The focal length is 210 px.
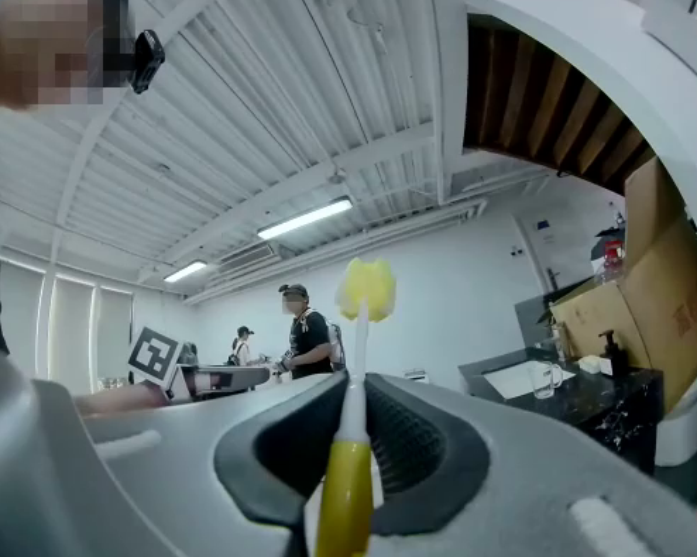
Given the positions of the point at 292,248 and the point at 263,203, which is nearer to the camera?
the point at 263,203

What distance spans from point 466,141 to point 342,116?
4.081 feet

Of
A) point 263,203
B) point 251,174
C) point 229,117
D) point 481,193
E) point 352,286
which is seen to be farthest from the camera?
point 481,193

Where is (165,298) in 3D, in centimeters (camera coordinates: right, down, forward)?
(-387.2, 45.2, 375.0)

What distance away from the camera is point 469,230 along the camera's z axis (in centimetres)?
278.8

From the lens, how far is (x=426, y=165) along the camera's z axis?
2162 millimetres

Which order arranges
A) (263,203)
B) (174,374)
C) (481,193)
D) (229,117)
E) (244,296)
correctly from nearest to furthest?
(174,374), (229,117), (263,203), (481,193), (244,296)

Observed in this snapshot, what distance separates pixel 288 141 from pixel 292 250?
6.887 ft

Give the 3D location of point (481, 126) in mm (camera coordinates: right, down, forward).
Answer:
(1186, -1360, 1440)

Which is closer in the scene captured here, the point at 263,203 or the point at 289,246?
the point at 263,203

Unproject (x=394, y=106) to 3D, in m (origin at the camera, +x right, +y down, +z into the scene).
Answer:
(0.372, -1.434, 1.444)

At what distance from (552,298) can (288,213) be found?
2766 millimetres

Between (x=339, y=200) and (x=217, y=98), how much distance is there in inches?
54.31

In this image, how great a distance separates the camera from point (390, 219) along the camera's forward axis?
3.161m

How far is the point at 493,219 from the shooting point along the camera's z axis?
2.677 metres

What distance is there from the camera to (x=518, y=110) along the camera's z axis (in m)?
1.109

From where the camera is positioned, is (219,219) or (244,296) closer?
(219,219)

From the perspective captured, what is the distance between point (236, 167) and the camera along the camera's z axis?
1.785 meters

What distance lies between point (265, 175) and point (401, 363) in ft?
9.270

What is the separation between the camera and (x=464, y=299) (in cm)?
263.6

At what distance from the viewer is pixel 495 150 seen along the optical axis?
158.9 centimetres

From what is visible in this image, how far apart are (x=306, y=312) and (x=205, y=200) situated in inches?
67.17

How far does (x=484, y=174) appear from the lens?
7.606 feet
